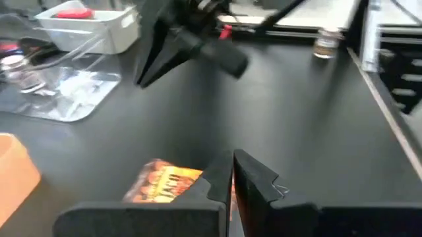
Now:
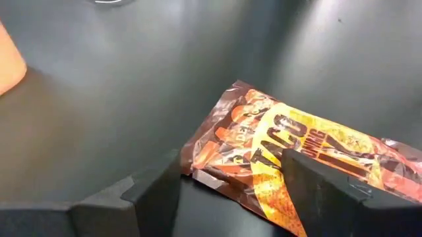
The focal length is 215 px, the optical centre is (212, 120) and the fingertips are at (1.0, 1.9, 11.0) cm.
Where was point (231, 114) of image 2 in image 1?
[147, 178]
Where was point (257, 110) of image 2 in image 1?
[160, 173]
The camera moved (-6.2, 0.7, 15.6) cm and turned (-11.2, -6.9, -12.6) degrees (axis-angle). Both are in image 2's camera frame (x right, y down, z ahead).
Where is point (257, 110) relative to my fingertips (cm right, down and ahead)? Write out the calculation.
Match in image 1: (160, 173)
Lens distortion: small
Corrected for the turn = (160, 173) rotated by (11.2, 6.9, 12.6) degrees = (182, 120)
Parallax in x = 182 - 257 = -75 px
Pixels from centre = 182 - 212 = -30 px
Depth = (focal length · move right - pixels from centre · move ahead) / parallax = (215 · (-6.2) - (-30) · 15.6) / (-75) = (-1333 - (-468)) / (-75) = -865 / (-75) = 11.5 cm
Right of the camera = (x - centre x) · depth / focal length = (257 - 212) · 11.5 / 215 = 2.4 cm
Down from the camera = (y - centre y) · depth / focal length = (110 - 120) · 11.5 / 215 = -0.5 cm
From the fingertips = (right, down, depth) - fingertips = (2.4, -0.5, 11.5) - (1.0, 1.9, 11.0) = (1.4, -2.4, 0.5) cm
Would the fingertips close on that exact spot? no
